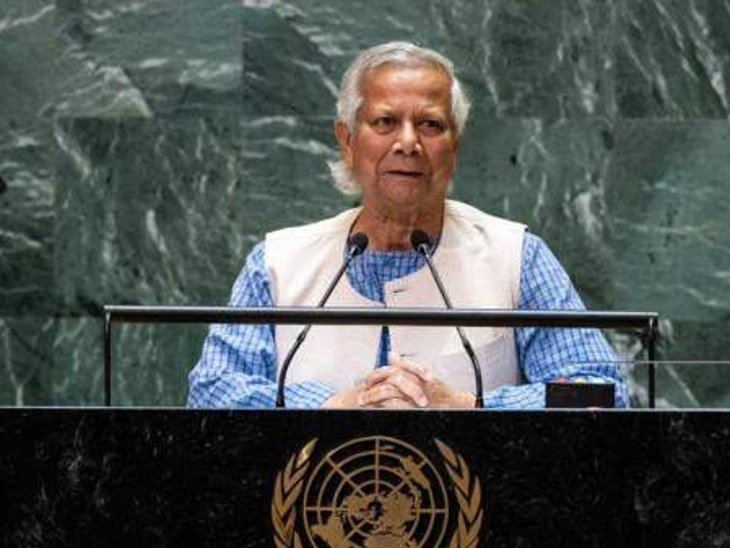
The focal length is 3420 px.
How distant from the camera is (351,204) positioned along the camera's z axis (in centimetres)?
1105

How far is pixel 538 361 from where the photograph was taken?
23.7 feet

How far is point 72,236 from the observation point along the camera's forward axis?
1101cm

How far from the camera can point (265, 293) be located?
756 centimetres

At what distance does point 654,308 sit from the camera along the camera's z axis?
11121mm

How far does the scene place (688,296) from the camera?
1110 centimetres

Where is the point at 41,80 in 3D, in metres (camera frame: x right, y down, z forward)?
(-1.04, -0.62, 11.04)

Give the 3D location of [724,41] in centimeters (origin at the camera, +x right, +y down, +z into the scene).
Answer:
(117, -75, 1108)

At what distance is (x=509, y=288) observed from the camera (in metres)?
7.52

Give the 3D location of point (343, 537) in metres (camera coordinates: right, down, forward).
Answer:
(-0.03, 0.37, 4.77)

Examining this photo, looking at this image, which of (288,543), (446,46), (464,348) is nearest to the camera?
(288,543)

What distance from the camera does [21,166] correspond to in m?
11.0

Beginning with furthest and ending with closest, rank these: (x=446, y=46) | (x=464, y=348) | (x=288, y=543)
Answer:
(x=446, y=46) → (x=464, y=348) → (x=288, y=543)

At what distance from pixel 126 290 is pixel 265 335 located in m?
3.79

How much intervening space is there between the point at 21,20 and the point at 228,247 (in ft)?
3.25

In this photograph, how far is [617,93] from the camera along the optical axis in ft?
36.4

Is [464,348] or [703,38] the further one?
[703,38]

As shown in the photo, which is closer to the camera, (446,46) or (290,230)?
(290,230)

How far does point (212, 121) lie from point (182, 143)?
0.39 feet

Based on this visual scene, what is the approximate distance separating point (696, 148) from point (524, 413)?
637 centimetres

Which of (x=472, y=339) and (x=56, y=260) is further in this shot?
(x=56, y=260)

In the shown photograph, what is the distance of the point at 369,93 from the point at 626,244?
3605 mm

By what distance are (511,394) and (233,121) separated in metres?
4.41
